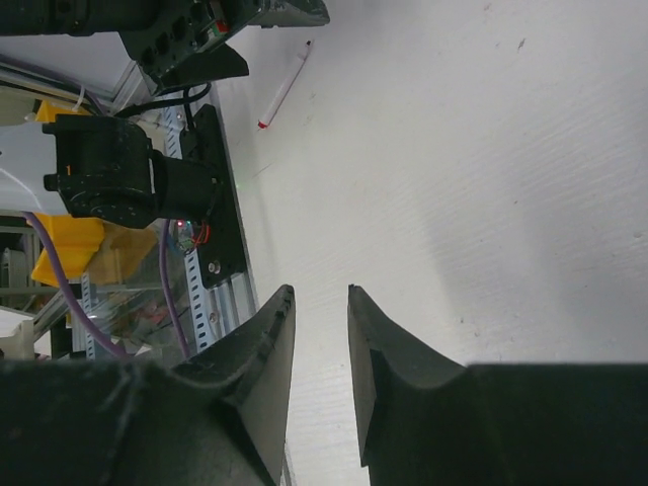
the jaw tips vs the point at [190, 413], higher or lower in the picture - higher
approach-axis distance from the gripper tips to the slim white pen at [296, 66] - 26.1 cm
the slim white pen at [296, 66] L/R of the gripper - left
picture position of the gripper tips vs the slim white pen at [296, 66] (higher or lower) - lower
